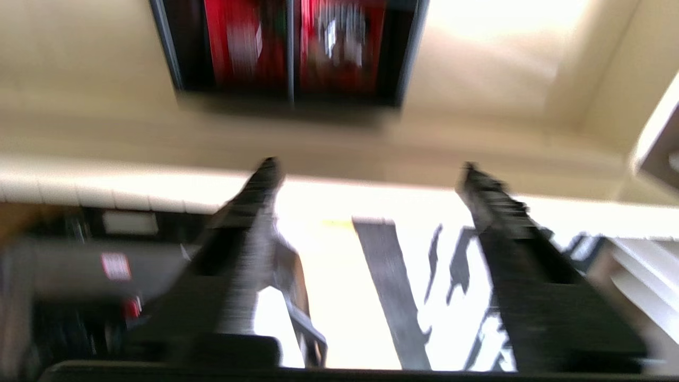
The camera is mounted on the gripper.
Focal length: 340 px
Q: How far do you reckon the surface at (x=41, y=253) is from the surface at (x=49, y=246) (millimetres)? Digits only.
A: 15
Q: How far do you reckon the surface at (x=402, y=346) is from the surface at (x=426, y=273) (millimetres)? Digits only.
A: 257
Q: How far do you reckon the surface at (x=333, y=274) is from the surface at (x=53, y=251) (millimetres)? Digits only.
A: 518
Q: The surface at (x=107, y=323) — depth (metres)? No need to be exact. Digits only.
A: 0.49
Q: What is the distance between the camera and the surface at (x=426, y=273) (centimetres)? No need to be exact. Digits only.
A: 80
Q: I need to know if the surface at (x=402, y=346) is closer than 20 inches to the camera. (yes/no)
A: No.
